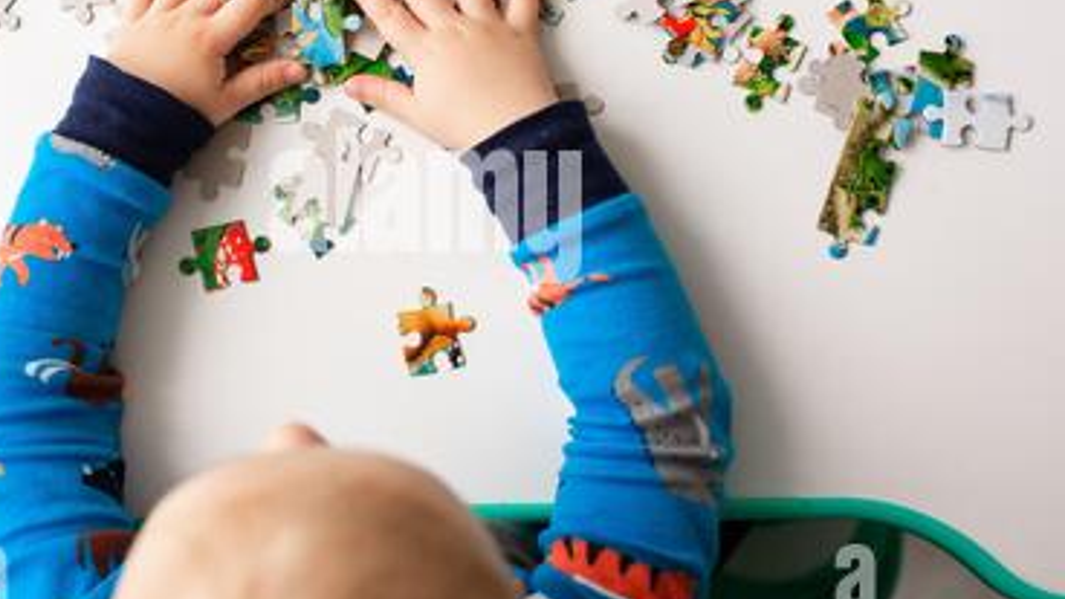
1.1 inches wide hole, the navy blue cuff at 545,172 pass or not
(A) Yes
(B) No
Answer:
B
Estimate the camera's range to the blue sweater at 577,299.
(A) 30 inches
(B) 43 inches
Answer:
A
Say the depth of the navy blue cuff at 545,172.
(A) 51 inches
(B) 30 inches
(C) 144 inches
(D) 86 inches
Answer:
B
